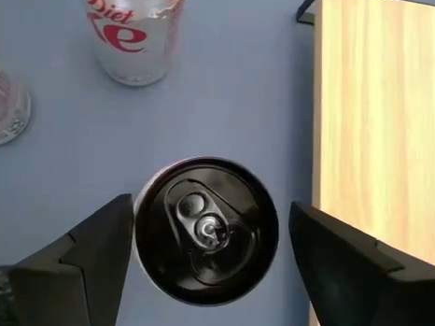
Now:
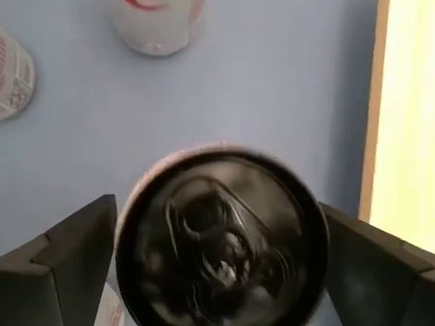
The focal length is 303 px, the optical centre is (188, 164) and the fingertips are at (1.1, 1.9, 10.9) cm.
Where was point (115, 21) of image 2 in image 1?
[102, 60]
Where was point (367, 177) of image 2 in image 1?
[316, 188]
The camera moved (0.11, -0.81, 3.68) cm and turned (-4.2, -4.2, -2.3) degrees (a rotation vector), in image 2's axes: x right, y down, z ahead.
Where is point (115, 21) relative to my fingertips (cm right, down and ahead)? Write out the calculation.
Match in image 1: (102, 60)
Lens distortion: small, but the parallax is too slight for a reliable depth
Estimated depth ≈ 19.6 cm
Right of the camera = (x - centre x) * depth / focal length = (115 - 188) * 19.6 / 303 = -4.7 cm
Down from the camera = (y - centre y) * depth / focal length = (21 - 164) * 19.6 / 303 = -9.3 cm
Offset = (right, down, depth) - fingertips = (-4.7, -9.3, 19.6) - (1.1, 1.9, 10.9) = (-5.8, -11.2, 8.7) cm
Would the fingertips close on that exact spot? no
